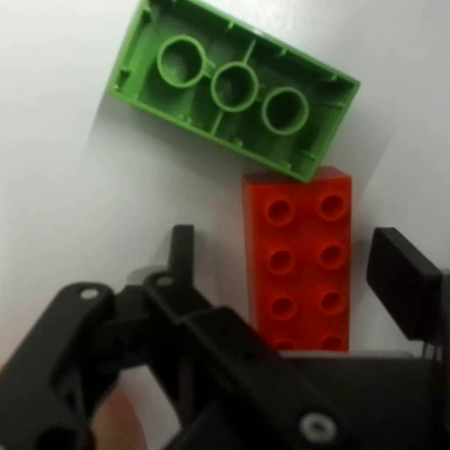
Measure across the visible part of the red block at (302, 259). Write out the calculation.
True span: about 3.4 cm
Endpoints: (247, 259), (350, 259)
Span in pixels = 350 - 247 = 103 px
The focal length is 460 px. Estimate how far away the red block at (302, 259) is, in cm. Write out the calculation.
Depth = focal length * true span / span in pixels = 460 * 3.4 / 103 = 15.2 cm
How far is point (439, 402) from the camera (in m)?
0.08
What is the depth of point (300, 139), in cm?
14.2
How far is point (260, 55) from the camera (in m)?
0.13
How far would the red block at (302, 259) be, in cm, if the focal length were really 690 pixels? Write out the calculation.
Depth = focal length * true span / span in pixels = 690 * 3.4 / 103 = 22.8 cm
